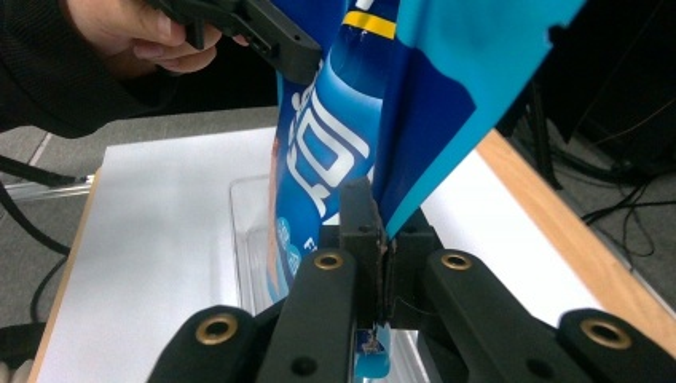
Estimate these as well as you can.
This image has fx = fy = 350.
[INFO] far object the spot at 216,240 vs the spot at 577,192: the spot at 577,192
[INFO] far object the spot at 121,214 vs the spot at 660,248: the spot at 660,248
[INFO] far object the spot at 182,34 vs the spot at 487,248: the spot at 487,248
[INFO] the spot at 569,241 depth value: 408mm
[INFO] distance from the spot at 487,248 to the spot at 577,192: 1205mm
